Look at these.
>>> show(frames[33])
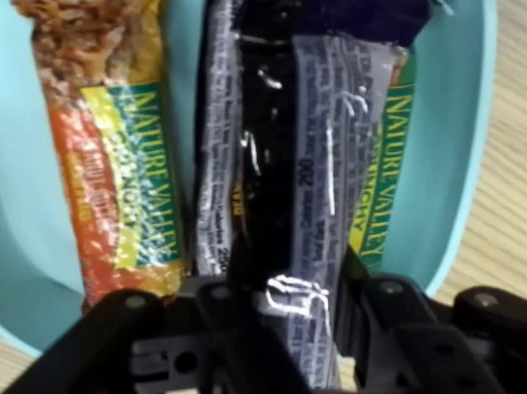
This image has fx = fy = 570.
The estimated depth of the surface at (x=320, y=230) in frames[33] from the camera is 5.6 in.
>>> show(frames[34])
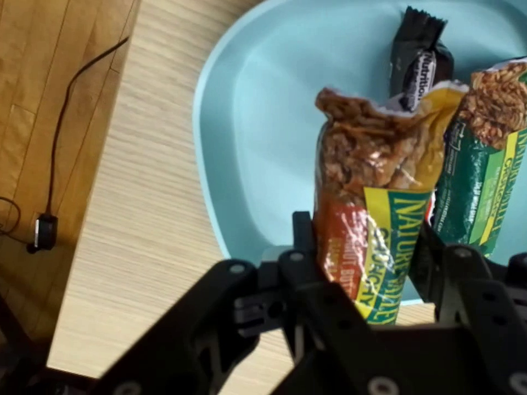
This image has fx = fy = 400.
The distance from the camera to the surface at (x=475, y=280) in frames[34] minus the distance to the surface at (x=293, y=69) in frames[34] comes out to -3.8 in.
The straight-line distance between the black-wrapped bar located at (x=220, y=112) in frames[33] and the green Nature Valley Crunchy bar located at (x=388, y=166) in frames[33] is 2.6 in.
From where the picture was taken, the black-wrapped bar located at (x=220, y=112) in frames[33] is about 6.9 in away.
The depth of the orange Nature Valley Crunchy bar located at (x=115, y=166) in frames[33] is 7.1 in.
